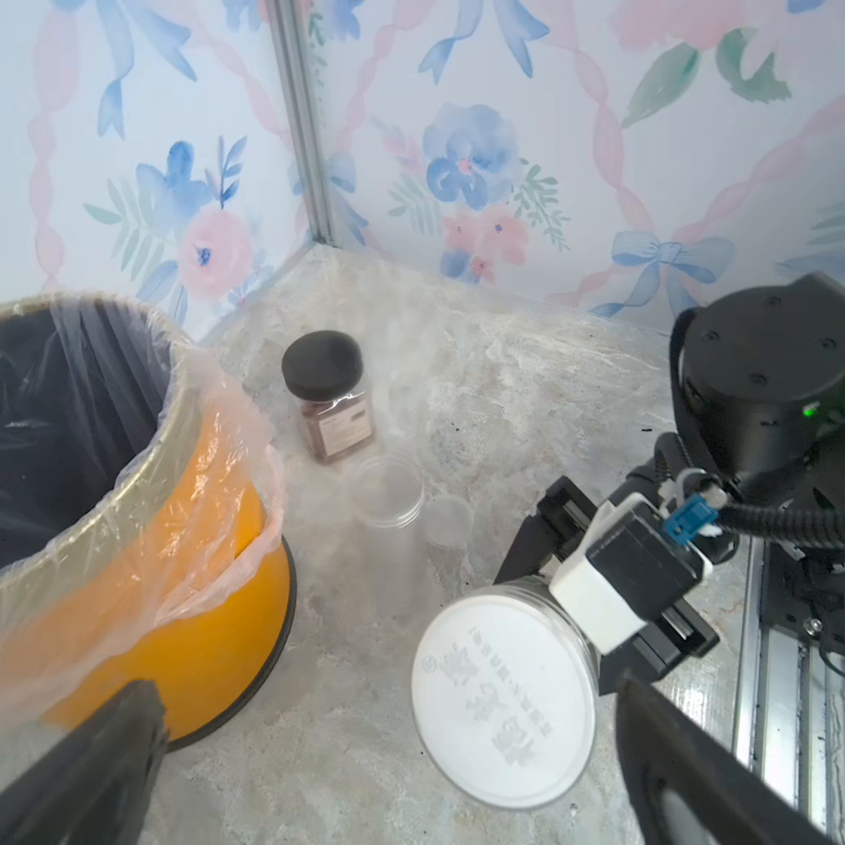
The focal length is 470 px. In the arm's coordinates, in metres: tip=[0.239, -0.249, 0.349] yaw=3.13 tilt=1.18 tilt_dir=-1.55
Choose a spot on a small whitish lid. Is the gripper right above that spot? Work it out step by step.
Small whitish lid: at (504, 684)
Where the gripper would land: (429, 817)
Offset right in the image ~ 0.033 m
Offset up in the image ~ 0.018 m
Image right, in the arm's axes = (cos(yaw), sin(yaw)) = (cos(3.13), sin(3.13)) = (-1.000, 0.012)
Image up, in the arm's axes = (-sin(yaw), cos(yaw)) = (-0.012, -1.000)
Move = offset right * image right + offset up * image up = 0.033 * (-1.000, 0.012) + 0.018 * (-0.012, -1.000) = (-0.033, -0.018) m
Target = tip + move = (0.239, -0.249) + (-0.033, -0.018) = (0.206, -0.267) m
Length of the move = sqrt((-0.033)**2 + (-0.018)**2) = 0.038 m
Lined up (within 0.02 m)? 0.038 >= 0.02, so no
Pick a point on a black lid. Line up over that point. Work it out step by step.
Black lid: at (321, 362)
Where the gripper would land: (429, 817)
Offset right in the image ~ -0.088 m
Offset up in the image ~ 0.346 m
Image right, in the arm's axes = (cos(yaw), sin(yaw)) = (cos(3.13), sin(3.13)) = (-1.000, 0.012)
Image up, in the arm's axes = (-sin(yaw), cos(yaw)) = (-0.012, -1.000)
Move = offset right * image right + offset up * image up = -0.088 * (-1.000, 0.012) + 0.346 * (-0.012, -1.000) = (0.084, -0.347) m
Target = tip + move = (0.239, -0.249) + (0.084, -0.347) = (0.323, -0.596) m
Length of the move = sqrt(0.084**2 + (-0.347)**2) = 0.357 m
Lined up to begin with (within 0.02 m)? 0.357 >= 0.02, so no
